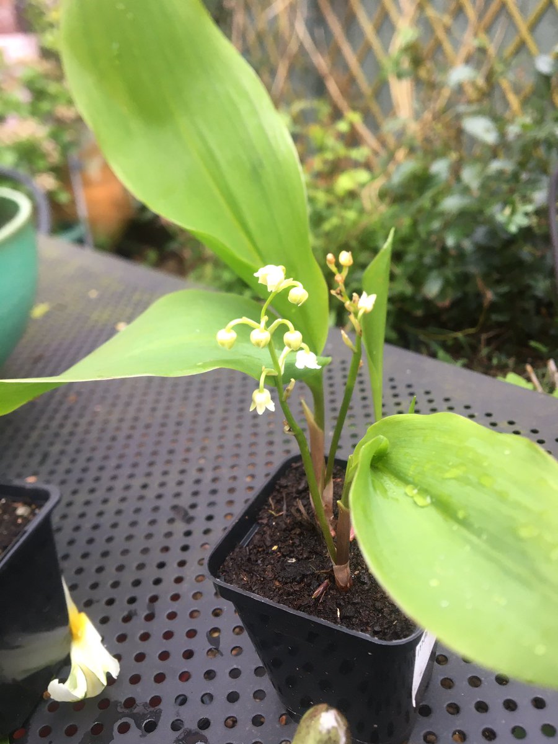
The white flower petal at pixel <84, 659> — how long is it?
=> Around 5.3 cm, longest side.
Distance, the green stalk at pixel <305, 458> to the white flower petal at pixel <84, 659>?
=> Just about 14.5 cm.
